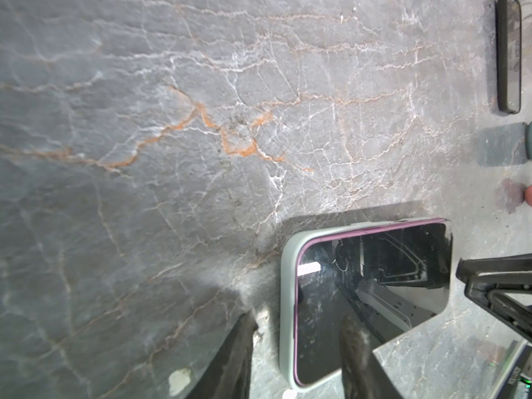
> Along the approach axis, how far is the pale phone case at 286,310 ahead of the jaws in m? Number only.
0.011
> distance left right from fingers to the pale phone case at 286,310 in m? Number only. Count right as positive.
-0.004
